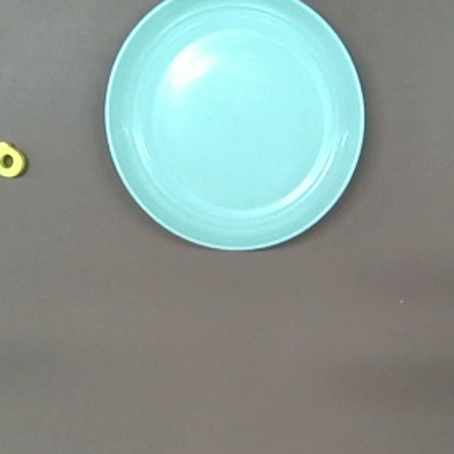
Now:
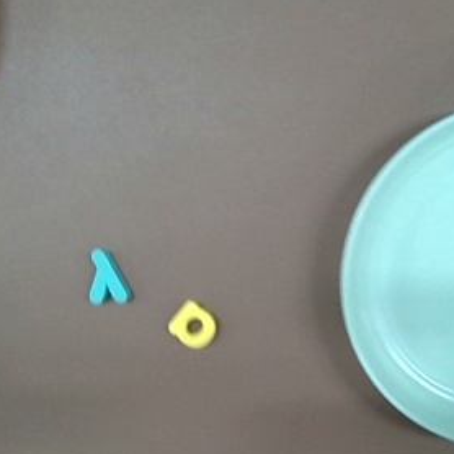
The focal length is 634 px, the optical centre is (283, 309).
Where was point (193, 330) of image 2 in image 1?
[7, 164]
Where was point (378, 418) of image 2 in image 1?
[151, 233]
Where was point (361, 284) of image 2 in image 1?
[124, 126]
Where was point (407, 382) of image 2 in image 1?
[164, 202]
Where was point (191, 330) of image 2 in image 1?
[6, 164]
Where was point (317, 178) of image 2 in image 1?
[92, 45]
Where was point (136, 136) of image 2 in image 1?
out of view
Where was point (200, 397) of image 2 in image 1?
[16, 218]
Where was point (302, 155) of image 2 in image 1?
[79, 27]
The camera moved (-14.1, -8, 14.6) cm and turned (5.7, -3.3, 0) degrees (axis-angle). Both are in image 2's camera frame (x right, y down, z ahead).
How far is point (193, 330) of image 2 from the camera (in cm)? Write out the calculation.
Same point in image 1: (7, 164)
Lens distortion: small
Corrected for the turn = (7, 164) rotated by (-5.7, 3.3, 0) degrees = (54, 232)
Shift in x = 54 - 193 = -139 px
Pixels from centre = 54 - 283 = -229 px
Depth = (focal length × move right - pixels from centre × move ahead) / shift = (634 × (-14.1) - (-229) × 14.6) / (-139) = (-8939.4 - (-3343.4)) / (-139) = -5596 / (-139) = 40.3 cm
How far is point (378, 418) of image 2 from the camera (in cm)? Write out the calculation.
Same point in image 1: (151, 233)
Lens distortion: small
Corrected for the turn = (151, 233) rotated by (-5.7, 3.3, 0) degrees = (189, 297)
Shift in x = 189 - 378 = -189 px
Pixels from centre = 189 - 283 = -94 px
Depth = (focal length × move right - pixels from centre × move ahead) / shift = (634 × (-14.1) - (-94) × 14.6) / (-189) = (-8939.4 - (-1372.4)) / (-189) = -7567 / (-189) = 40.0 cm
